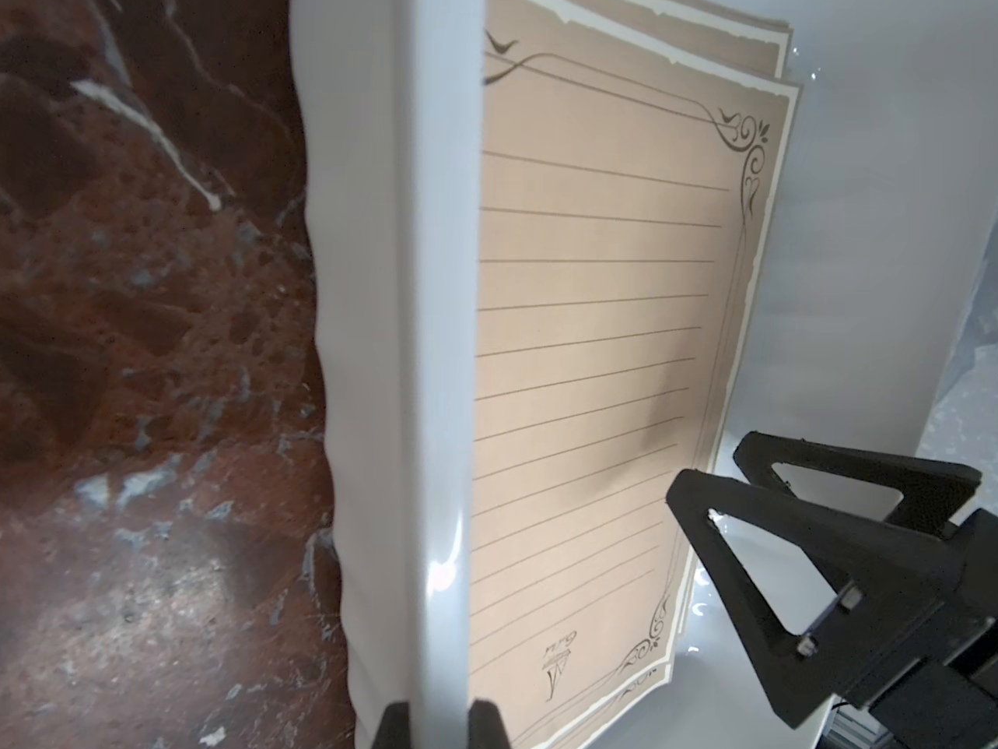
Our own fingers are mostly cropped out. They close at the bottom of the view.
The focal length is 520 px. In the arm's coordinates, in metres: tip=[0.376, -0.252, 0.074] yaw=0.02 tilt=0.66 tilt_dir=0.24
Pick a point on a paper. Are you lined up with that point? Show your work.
Paper: at (635, 138)
Where the gripper would land if it went straight down: (308, 571)
Offset right in the picture ≈ 0.110 m
Offset up in the picture ≈ 0.106 m
Picture right, in the arm's axes = (cos(yaw), sin(yaw)) = (cos(0.02), sin(0.02)) = (1.000, 0.020)
Picture up, in the arm's axes = (-sin(yaw), cos(yaw)) = (-0.020, 1.000)
Move = offset right · picture right + offset up · picture up = 0.110 · (1.000, 0.020) + 0.106 · (-0.020, 1.000) = (0.108, 0.108) m
Target = tip + move = (0.376, -0.252) + (0.108, 0.108) = (0.484, -0.144) m
Distance to move = √(0.108² + 0.108²) = 0.153 m
Lined up (within 0.02 m)? 0.153 ≥ 0.02, so no
